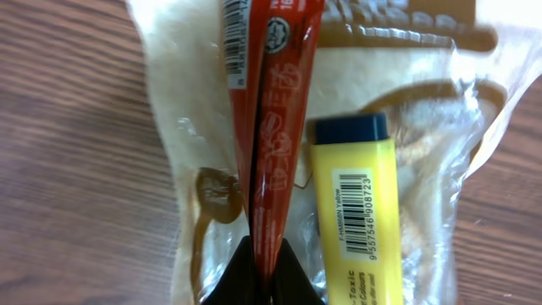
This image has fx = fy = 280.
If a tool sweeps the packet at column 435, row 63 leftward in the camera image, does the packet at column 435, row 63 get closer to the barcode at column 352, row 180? yes
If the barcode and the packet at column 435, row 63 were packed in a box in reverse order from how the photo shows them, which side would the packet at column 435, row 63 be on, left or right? left
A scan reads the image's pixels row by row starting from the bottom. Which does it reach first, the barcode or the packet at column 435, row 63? the barcode
